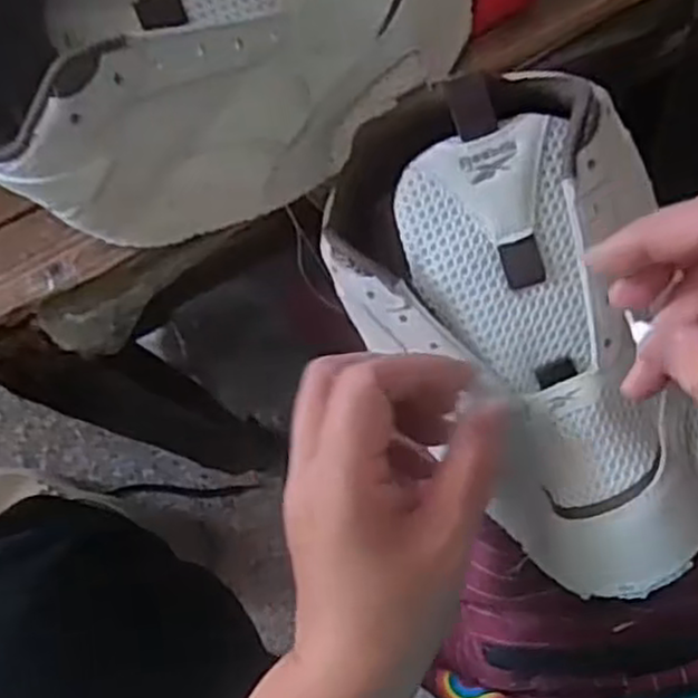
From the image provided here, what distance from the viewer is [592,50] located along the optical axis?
0.398 m

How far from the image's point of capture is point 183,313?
0.592m

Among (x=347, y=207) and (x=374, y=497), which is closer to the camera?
(x=374, y=497)

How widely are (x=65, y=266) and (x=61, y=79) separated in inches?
3.91

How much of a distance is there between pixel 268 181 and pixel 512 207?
0.363 ft

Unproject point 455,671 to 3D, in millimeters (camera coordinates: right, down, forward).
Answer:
(57, 173, 419)

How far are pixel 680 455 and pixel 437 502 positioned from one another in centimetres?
10.2

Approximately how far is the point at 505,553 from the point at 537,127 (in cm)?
18.0

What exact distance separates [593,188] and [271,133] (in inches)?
5.31

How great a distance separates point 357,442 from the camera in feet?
0.951

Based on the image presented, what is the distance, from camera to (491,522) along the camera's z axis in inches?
14.70

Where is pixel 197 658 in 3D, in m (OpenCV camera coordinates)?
(-0.080, 0.166, 0.426)

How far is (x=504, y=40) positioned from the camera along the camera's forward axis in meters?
0.393

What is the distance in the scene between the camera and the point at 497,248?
33.6 cm

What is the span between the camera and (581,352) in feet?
1.082

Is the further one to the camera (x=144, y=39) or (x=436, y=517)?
(x=144, y=39)

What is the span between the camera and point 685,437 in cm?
31.9

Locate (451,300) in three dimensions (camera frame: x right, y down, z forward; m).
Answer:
(0.042, -0.016, 0.342)

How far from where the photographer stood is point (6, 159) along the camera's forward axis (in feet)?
1.148

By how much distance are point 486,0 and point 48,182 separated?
0.648ft
